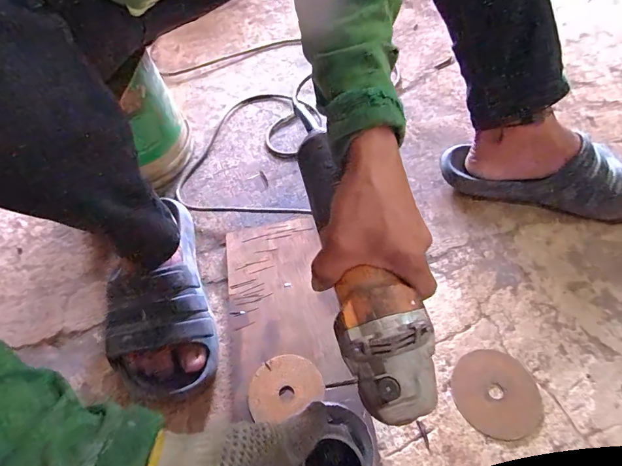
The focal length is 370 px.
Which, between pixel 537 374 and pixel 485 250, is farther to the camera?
pixel 485 250

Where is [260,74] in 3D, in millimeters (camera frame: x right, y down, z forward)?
(-103, -323, 751)

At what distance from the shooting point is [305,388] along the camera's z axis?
0.39 meters

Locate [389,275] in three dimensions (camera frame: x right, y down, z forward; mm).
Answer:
(62, 33, 291)

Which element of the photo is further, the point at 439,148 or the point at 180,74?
the point at 180,74

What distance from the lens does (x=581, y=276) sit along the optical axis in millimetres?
446

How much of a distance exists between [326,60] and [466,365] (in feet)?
1.13

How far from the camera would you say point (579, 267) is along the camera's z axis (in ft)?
1.49

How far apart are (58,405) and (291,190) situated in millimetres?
405

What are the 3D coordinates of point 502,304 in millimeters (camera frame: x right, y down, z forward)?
(229, 85, 440)

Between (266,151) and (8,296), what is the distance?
0.42 m

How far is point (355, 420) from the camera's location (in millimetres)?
332

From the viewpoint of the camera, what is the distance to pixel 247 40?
846 millimetres

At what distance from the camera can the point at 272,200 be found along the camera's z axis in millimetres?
559

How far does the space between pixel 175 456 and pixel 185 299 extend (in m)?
0.21

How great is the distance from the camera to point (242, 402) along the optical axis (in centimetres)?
38.2

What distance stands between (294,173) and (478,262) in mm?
299

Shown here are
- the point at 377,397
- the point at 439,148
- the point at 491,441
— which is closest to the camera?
the point at 377,397

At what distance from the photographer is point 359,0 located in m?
0.28

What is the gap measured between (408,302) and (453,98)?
53.6 centimetres

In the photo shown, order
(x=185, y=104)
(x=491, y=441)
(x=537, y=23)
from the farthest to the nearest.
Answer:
(x=185, y=104) > (x=537, y=23) > (x=491, y=441)

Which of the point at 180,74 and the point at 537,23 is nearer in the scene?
the point at 537,23

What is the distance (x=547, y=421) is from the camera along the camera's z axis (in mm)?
367
